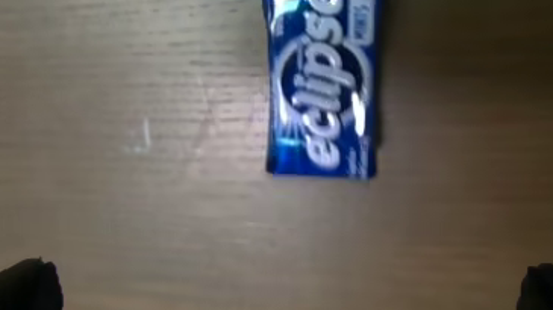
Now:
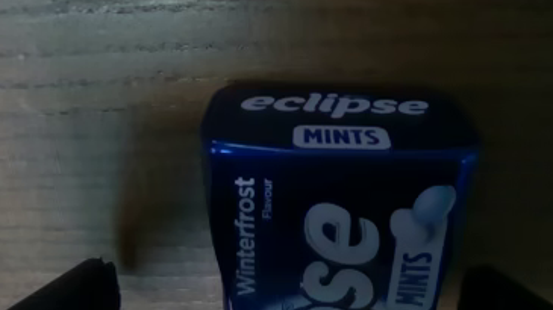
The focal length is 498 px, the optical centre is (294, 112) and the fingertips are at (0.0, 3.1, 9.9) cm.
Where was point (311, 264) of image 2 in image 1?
[310, 14]
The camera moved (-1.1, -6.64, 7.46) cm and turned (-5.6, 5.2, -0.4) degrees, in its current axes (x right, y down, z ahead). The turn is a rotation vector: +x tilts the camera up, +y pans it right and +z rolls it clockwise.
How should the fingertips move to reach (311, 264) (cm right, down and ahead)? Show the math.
Same point in image 1: (310, 14)
Lens distortion: small
Without the rotation = (310, 14) rotated by (5.6, -5.2, 0.4) degrees = (265, -38)
Disparity in y = -38 - 264 = -302 px
Pixels from centre = -38 - 112 = -150 px
Depth = (focal length * move down - pixels from centre * move ahead) / disparity = (498 * (-6.64) - (-150) * 7.46) / (-302) = (-3306.72 - (-1119)) / (-302) = -2187.72 / (-302) = 7.2 cm
Right of the camera = (x - centre x) * depth / focal length = (311 - 294) * 7.2 / 498 = 0.2 cm
Down from the camera = (y - centre y) * depth / focal length = (264 - 112) * 7.2 / 498 = 2.2 cm
From the fingertips = (right, down, depth) - fingertips = (0.2, 2.2, 7.2) - (0.0, 3.1, 9.9) = (0.2, -0.9, -2.7) cm
Would the fingertips close on that exact spot? no
